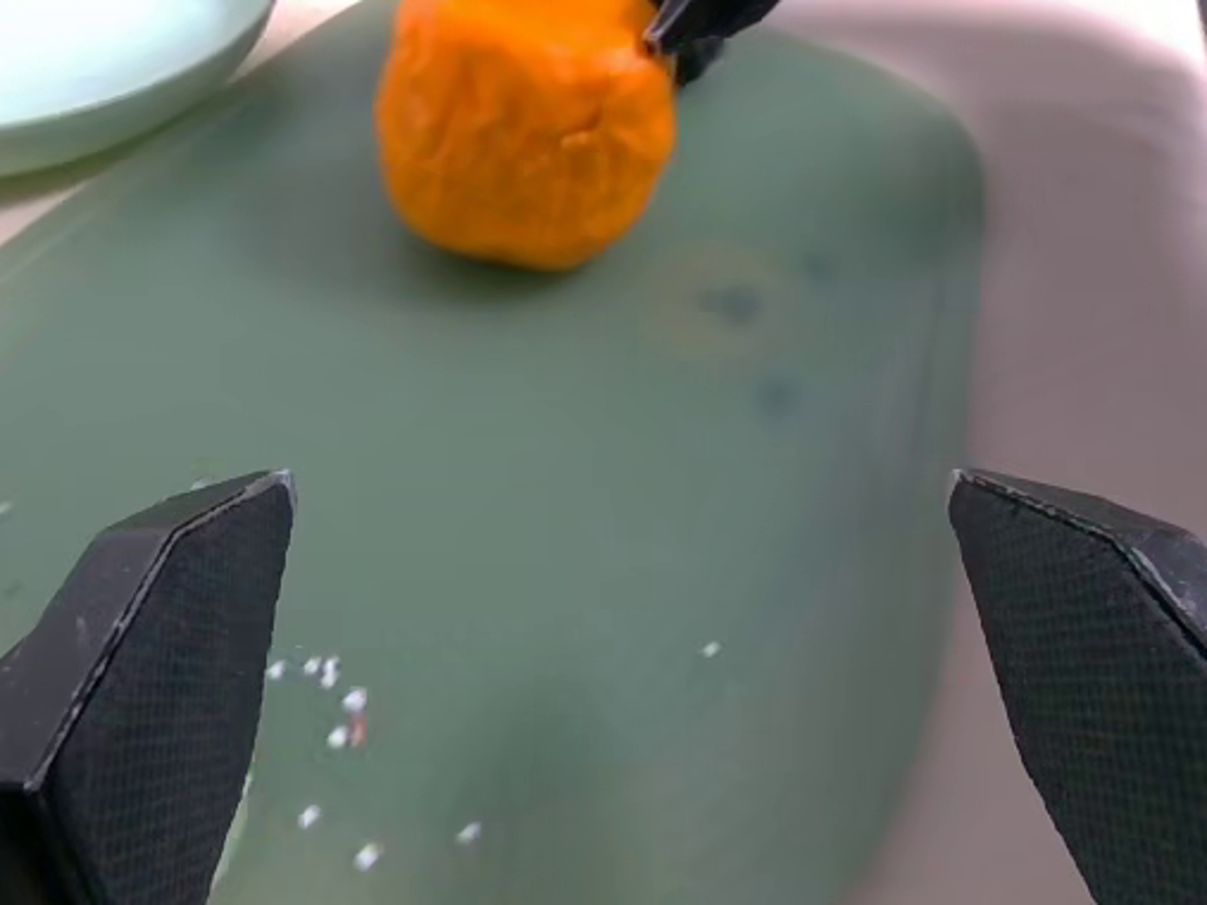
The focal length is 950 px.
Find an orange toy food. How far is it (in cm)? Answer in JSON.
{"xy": [524, 115], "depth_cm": 18.4}
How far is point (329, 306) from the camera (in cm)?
20.7
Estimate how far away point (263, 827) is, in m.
0.130
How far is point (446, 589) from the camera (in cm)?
16.0
